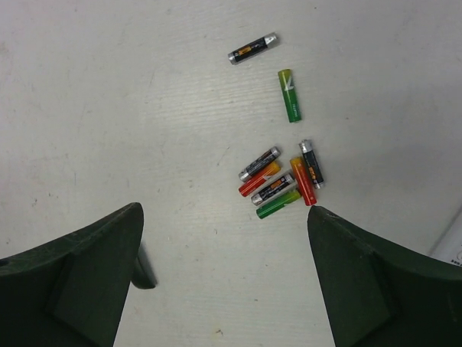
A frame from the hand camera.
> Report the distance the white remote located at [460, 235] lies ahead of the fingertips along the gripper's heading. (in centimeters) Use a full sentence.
For the fingertips to be even with the white remote located at [460, 235], the arm must advance 2.5 cm.
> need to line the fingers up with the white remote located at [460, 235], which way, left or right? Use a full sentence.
To grasp the white remote located at [460, 235], the jaws have to slide right.
